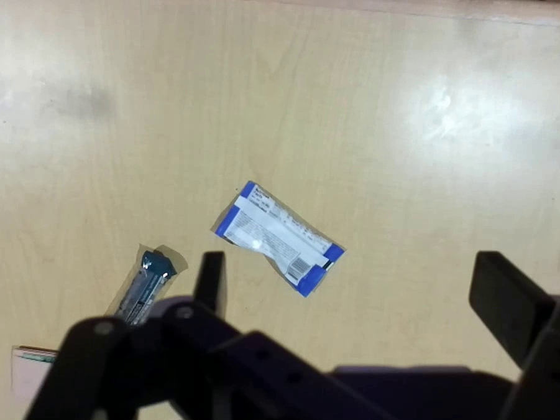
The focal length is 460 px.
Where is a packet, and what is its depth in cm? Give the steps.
Pixel: (281, 238)
Edges: (230, 204), (325, 276)
Apparent span = sqrt((325 - 230)^2 + (276 - 204)^2) = 119 px
Real span: about 13.9 cm
Distance from the camera = focal length * real span / apparent span = 460 * 13.9 / 119 = 53.7 cm
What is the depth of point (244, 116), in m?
0.489
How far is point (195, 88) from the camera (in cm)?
47.9
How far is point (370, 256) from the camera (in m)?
0.543
